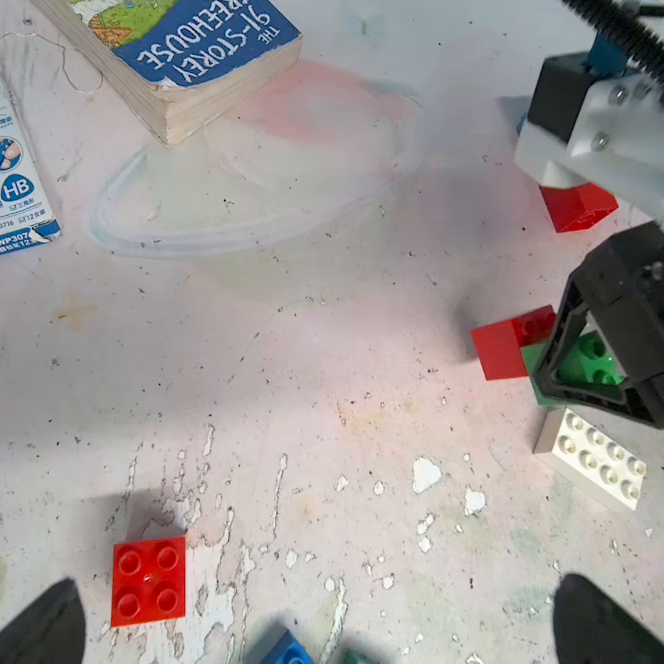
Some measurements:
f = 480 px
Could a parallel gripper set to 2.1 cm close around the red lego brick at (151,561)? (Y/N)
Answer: N
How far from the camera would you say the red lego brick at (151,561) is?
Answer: The depth is 0.22 m.
